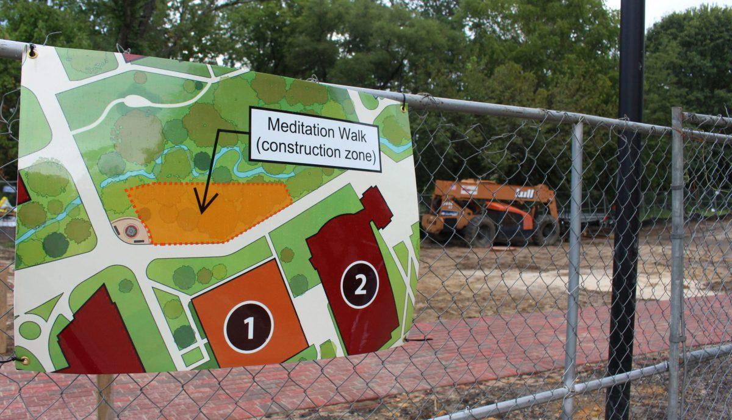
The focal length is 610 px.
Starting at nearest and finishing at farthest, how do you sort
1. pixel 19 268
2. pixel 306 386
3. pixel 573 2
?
pixel 19 268
pixel 306 386
pixel 573 2

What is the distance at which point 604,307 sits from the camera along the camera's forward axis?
948 centimetres

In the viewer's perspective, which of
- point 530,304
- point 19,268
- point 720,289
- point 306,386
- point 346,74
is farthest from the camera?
point 346,74

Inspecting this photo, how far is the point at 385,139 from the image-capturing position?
200 cm

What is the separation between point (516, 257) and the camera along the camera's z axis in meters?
17.1

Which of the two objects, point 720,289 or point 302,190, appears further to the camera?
point 720,289

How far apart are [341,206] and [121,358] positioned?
754 millimetres

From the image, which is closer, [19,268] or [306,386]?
[19,268]

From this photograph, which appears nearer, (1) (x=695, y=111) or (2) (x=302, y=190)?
(2) (x=302, y=190)

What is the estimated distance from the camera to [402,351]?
638 cm

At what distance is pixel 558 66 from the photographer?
30266 mm

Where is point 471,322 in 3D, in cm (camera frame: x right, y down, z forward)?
(143, 152, 822)

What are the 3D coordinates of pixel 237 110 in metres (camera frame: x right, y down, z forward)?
(-0.36, -0.28, 1.71)

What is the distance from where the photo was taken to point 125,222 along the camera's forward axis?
5.04 feet

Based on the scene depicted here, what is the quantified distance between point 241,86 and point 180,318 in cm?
66

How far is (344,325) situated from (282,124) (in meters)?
0.65

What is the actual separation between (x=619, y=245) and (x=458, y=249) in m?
16.4

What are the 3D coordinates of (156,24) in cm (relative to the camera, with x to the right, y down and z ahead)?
(-758, -669, 2198)

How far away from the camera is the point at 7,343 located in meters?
6.20

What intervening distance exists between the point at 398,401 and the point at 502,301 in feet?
18.8

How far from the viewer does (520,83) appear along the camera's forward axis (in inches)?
1004

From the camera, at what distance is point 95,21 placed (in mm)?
24375

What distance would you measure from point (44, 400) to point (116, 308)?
3.83 metres
